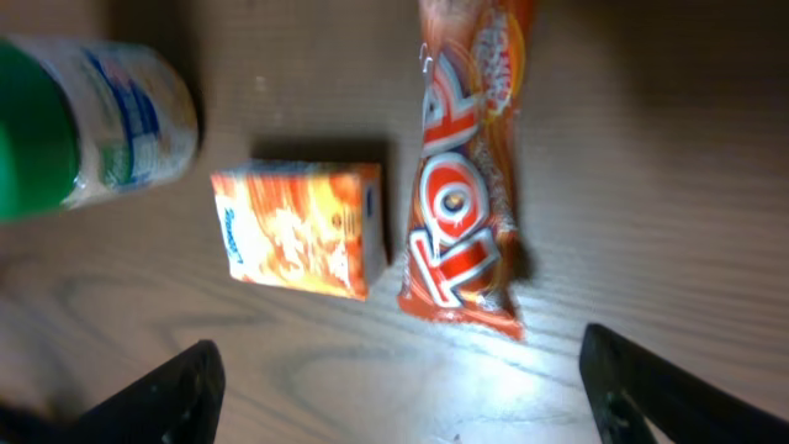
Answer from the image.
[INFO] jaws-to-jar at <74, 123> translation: Left: 0.120 meters, up: 0.042 meters, forward: 0.079 meters
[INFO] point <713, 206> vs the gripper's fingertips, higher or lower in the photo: Higher
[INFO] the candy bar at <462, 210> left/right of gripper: Right
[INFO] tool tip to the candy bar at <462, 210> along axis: 0.052 meters
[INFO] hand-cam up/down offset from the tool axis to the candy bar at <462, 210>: Up: 0.018 meters
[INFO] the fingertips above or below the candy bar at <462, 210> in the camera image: Below
